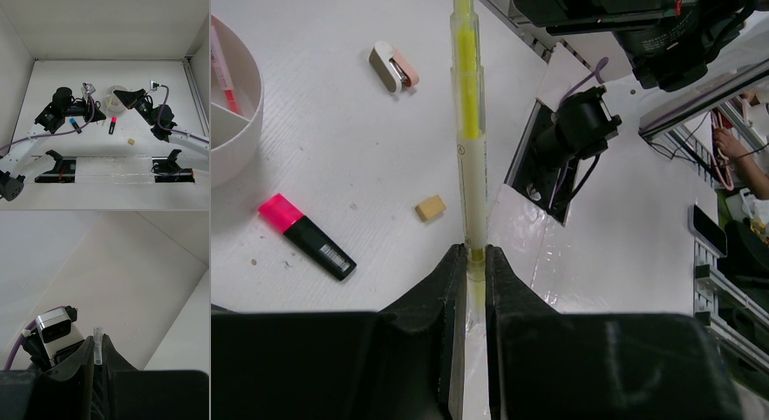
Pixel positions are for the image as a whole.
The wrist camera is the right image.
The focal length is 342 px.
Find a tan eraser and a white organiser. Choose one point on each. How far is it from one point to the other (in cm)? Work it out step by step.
Tan eraser: at (431, 207), depth ≈ 42.4 cm
White organiser: at (235, 131), depth ≈ 26.8 cm
Gap across the image ≈ 14.0 cm
Depth gap = 42.4 - 26.8 = 15.6 cm
Total distance = √(gap across the image² + depth gap²) = √(14.0² + 15.6²) = 21.0 cm
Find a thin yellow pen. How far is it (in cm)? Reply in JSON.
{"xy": [467, 131], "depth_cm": 10.3}
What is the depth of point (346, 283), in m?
0.354
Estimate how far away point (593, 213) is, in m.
0.614
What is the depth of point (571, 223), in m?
0.573
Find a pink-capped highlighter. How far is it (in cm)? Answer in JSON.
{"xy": [306, 234], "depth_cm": 33.3}
